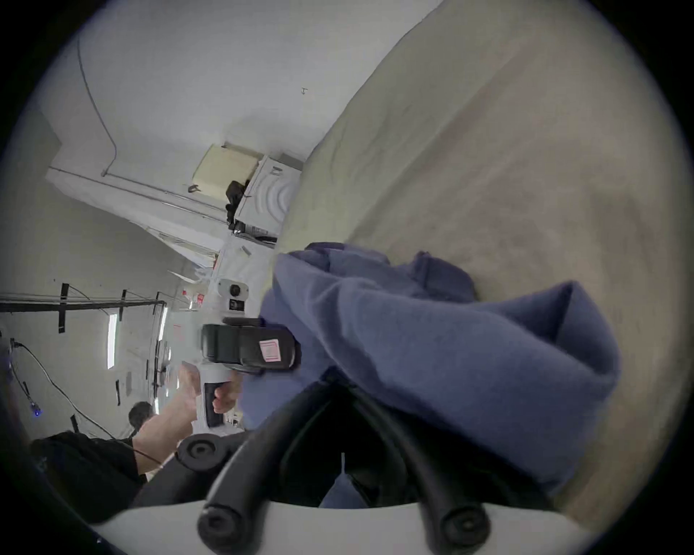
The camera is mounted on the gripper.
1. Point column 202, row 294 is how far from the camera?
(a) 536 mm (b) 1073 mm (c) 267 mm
(b)
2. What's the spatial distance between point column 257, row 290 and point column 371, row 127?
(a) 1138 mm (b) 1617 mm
(a)
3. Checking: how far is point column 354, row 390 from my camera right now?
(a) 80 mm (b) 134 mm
(a)
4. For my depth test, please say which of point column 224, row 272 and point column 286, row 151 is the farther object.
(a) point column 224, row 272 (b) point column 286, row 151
(b)
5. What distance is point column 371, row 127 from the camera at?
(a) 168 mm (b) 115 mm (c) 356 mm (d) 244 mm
(d)
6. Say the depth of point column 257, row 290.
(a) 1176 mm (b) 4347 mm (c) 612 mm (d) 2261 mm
(a)
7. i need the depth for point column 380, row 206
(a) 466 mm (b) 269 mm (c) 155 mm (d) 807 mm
(c)
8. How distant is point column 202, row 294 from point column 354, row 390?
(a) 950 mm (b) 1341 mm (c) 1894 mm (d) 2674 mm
(b)
